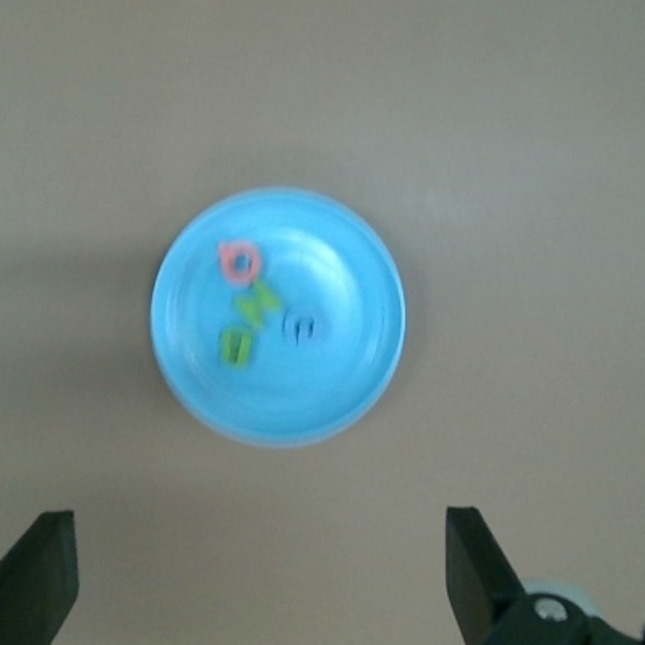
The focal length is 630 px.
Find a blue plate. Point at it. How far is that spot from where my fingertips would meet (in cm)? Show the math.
Where the fingertips would meet: at (260, 519), depth ≈ 16.4 cm
Blue plate: at (277, 308), depth ≈ 50.6 cm
Ahead = object depth − fingertip depth = 50.6 − 16.4 = 34.2 cm
Right of the fingertips ≈ -0.9 cm
Down from the fingertips ≈ -4.6 cm
Total distance = √(ahead² + right² + down²) = √(34.2² + (-0.9)² + (-4.6)²) = 34.5 cm
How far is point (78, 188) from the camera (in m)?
0.507
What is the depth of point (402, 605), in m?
0.530
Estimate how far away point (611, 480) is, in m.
0.518
